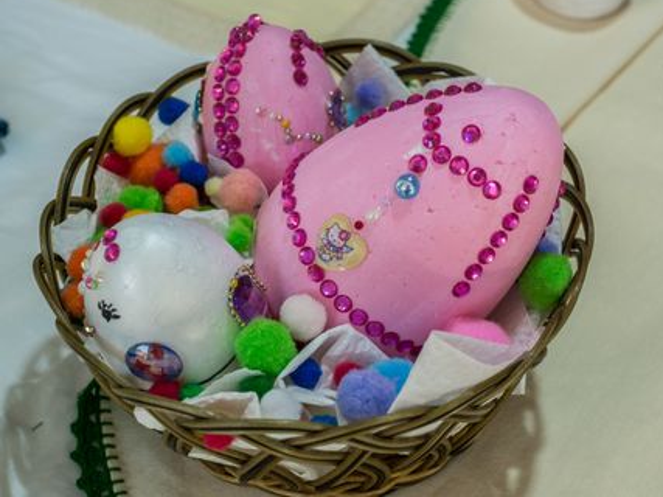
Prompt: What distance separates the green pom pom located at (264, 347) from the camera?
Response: 0.583 m

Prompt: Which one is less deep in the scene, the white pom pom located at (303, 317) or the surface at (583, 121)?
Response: the white pom pom located at (303, 317)

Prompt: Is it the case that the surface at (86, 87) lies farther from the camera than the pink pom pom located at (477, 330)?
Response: yep

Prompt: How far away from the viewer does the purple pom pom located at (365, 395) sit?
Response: 0.556 m

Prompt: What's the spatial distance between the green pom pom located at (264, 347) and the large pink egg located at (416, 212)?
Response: 0.080 m

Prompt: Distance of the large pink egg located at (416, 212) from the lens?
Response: 0.592 m

